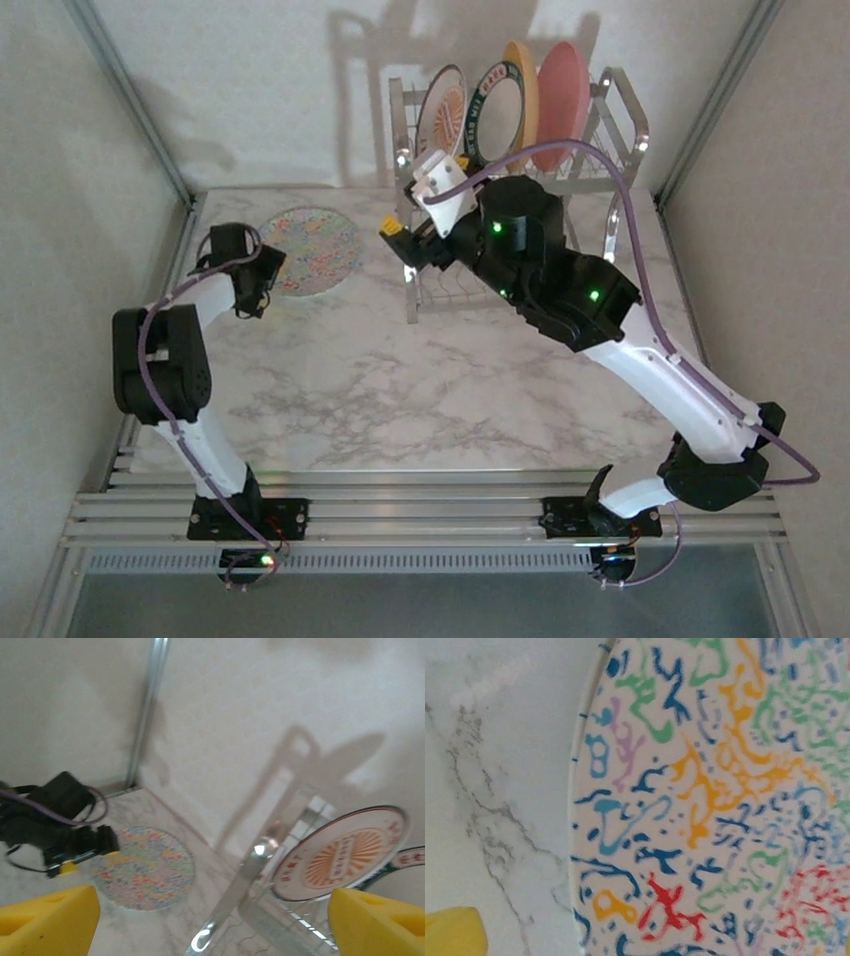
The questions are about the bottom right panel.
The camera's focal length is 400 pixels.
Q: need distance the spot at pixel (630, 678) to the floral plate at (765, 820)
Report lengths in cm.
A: 8.0 cm
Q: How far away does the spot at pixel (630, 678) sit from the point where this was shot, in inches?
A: 4.1 in
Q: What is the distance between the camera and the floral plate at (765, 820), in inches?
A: 5.9 in
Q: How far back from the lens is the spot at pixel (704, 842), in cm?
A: 13.7 cm
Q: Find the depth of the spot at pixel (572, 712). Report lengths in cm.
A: 12.3 cm
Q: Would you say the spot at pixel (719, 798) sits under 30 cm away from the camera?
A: yes
